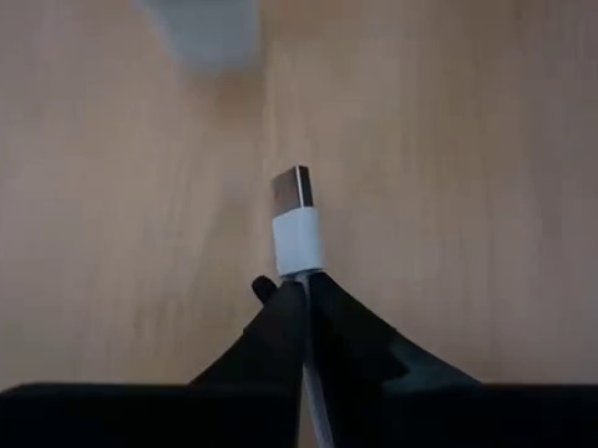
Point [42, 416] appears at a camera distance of 3 centimeters.
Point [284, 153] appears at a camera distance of 12 centimeters.
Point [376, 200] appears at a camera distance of 11 centimeters.
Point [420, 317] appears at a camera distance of 10 centimeters.
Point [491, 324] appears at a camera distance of 10 centimeters.
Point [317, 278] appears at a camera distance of 10 centimeters.
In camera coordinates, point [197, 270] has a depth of 11 centimeters.
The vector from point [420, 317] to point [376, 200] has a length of 3 centimeters.
